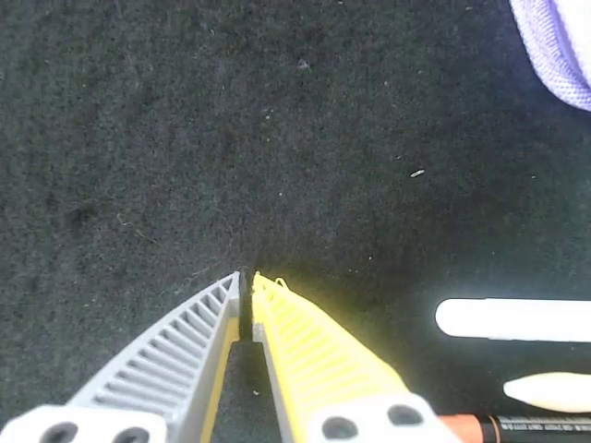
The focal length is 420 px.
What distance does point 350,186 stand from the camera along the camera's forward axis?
14.0 centimetres

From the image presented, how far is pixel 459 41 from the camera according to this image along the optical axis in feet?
0.470

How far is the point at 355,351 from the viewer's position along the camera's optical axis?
9.1 centimetres

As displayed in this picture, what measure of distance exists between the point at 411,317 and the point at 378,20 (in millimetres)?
101

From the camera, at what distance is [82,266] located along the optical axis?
0.142 m

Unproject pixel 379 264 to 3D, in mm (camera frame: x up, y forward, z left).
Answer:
(-16, 138, -31)

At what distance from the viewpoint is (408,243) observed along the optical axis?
0.454 ft

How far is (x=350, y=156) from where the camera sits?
0.141m

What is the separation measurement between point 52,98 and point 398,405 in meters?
0.145

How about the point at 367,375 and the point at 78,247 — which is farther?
the point at 78,247

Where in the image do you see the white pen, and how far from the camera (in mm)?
(514, 318), 134 mm

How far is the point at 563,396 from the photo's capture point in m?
0.129

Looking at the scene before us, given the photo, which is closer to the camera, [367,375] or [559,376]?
[367,375]

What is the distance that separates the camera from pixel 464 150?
0.140 meters

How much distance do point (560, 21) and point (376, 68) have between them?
0.207 feet

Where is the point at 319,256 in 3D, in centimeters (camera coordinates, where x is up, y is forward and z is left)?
(-1.3, 13.9, -1.2)

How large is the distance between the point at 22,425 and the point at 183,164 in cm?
9.2
